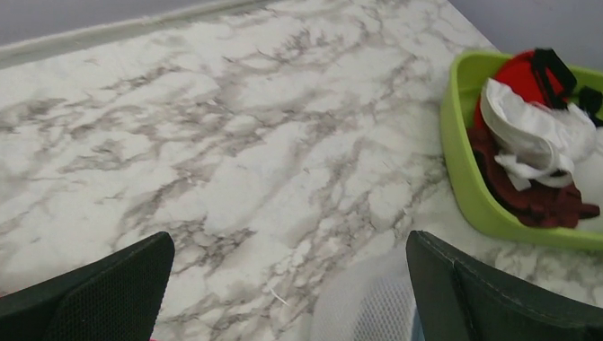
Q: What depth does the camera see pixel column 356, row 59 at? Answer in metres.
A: 0.606 metres
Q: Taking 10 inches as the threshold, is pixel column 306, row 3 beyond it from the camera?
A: Yes
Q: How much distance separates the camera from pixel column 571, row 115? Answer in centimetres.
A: 52.3 centimetres
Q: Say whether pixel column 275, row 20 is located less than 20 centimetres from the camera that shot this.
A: No
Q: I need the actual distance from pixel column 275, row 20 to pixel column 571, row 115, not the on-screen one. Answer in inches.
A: 17.6 inches
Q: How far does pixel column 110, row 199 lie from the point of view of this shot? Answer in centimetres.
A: 41.5 centimetres
